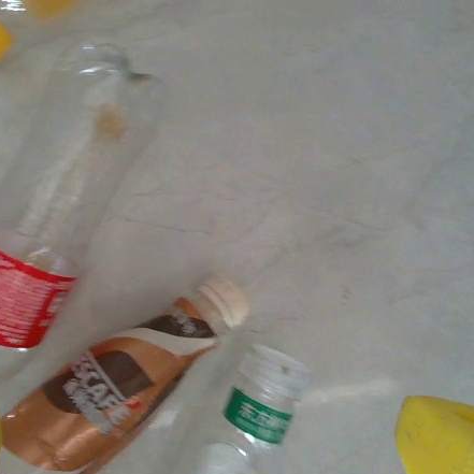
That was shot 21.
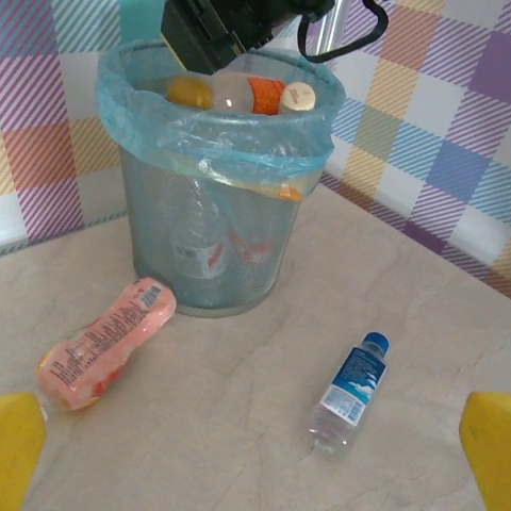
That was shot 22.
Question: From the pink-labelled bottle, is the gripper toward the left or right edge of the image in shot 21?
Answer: right

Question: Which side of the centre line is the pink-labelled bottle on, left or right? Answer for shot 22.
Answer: left

